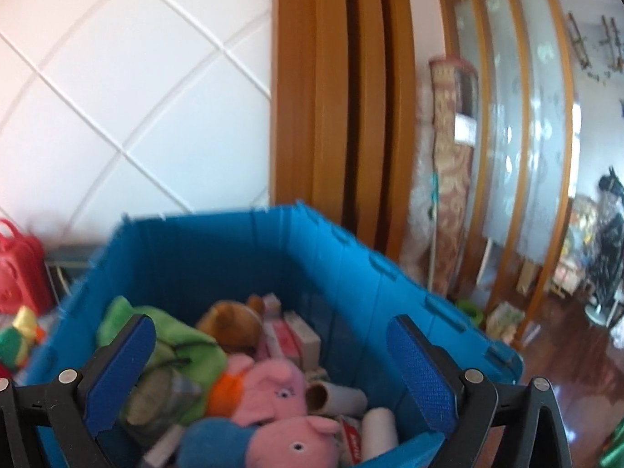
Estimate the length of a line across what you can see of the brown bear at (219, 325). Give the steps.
True size: about 10.9 cm
Edge pixels: (195, 325), (262, 325)
Apparent size = 262 - 195 = 67 px
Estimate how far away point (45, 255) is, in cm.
62.6
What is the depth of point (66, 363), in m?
0.183
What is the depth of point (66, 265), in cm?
60.4
